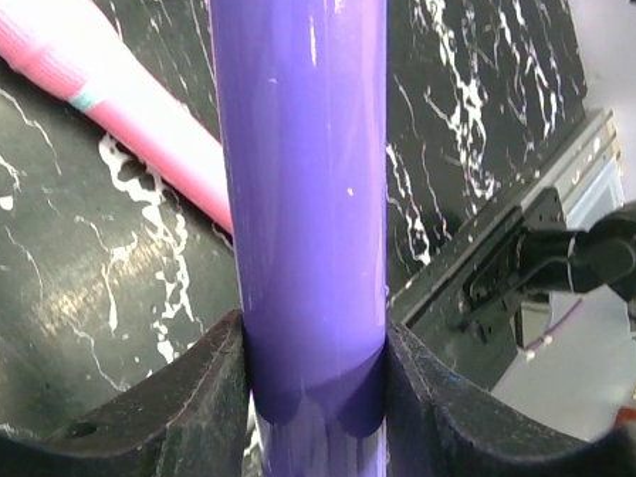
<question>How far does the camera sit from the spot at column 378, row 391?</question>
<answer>5.2 inches</answer>
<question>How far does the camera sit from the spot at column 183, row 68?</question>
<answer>12.3 inches</answer>
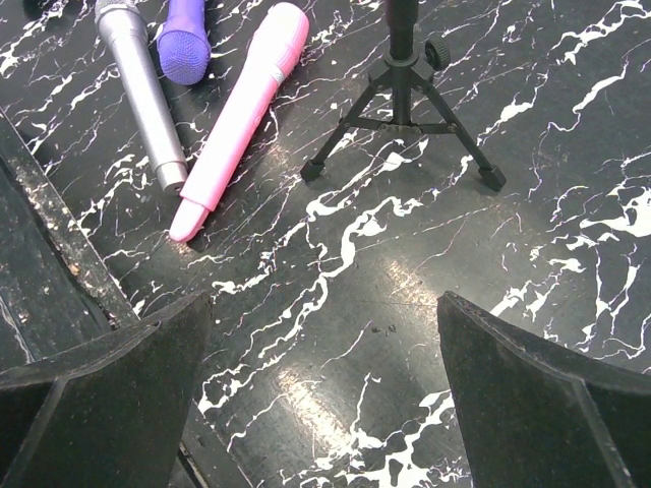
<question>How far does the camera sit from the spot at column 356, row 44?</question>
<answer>15.0 inches</answer>
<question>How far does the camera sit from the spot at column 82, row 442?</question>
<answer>2.8 inches</answer>
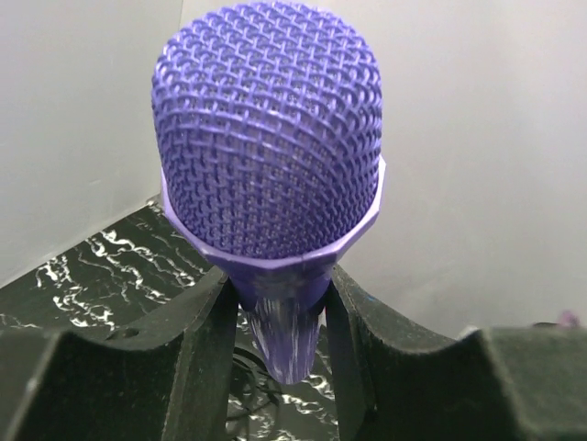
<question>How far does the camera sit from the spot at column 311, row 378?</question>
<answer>2.7 inches</answer>
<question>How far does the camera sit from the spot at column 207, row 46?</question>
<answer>2.7 inches</answer>
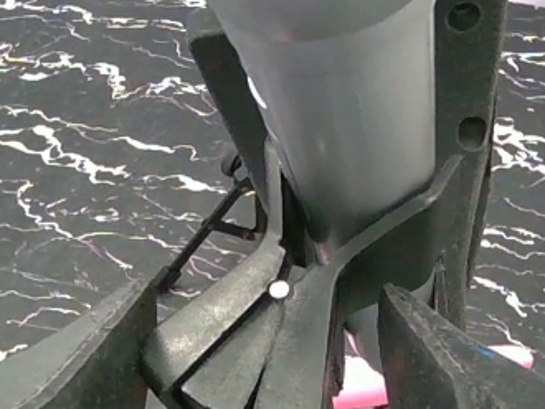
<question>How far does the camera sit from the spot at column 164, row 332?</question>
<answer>6.0 inches</answer>
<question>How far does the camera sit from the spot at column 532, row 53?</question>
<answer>28.0 inches</answer>
